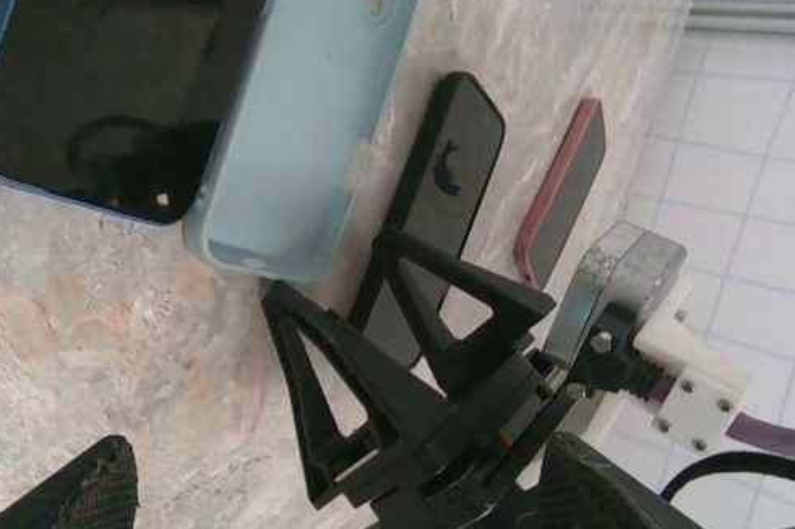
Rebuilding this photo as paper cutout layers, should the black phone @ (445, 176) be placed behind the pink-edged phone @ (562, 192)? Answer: no
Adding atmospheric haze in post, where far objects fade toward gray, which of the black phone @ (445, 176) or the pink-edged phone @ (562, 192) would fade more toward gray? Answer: the pink-edged phone
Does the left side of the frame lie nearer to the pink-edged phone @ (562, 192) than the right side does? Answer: no
